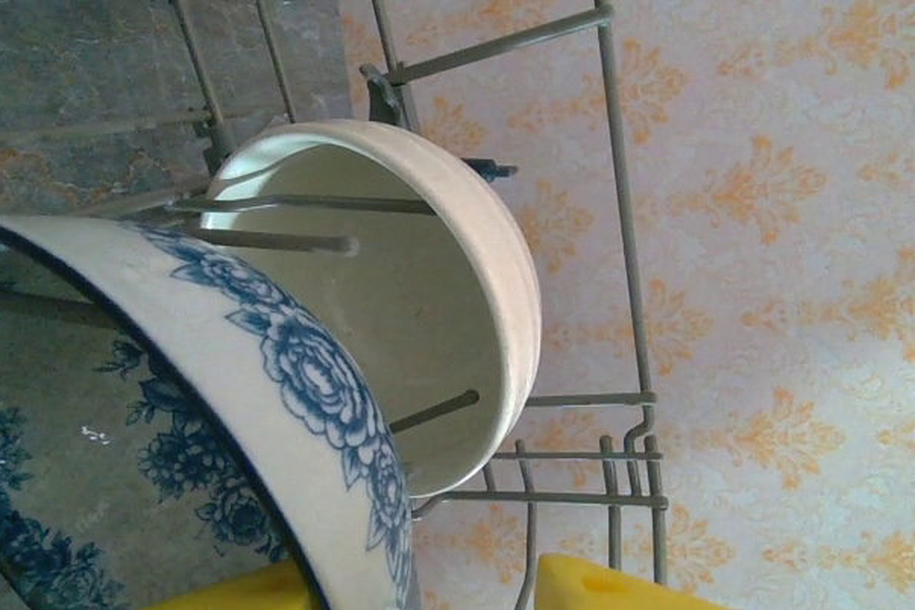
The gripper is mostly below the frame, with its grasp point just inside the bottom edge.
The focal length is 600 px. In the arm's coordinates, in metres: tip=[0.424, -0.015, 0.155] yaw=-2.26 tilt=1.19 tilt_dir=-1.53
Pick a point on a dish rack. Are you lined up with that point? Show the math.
Dish rack: pixel (390, 102)
Going straight down, the gripper lands at: (94, 553)
Error right in the picture ≈ 0.084 m
Error up in the picture ≈ 0.161 m
Picture right, in the arm's axes = (cos(yaw), sin(yaw)) = (cos(-2.26), sin(-2.26)) = (-0.636, -0.772)
Picture up, in the arm's axes = (-sin(yaw), cos(yaw)) = (0.772, -0.636)
Move = error right × picture right + error up × picture up = 0.084 × (-0.636, -0.772) + 0.161 × (0.772, -0.636) = (0.071, -0.167) m
Target = tip + move = (0.424, -0.015) + (0.071, -0.167) = (0.495, -0.182) m
Distance to move = √(0.071² + (-0.167)²) = 0.181 m
Lined up (within 0.02 m)? 0.181 ≥ 0.02, so no
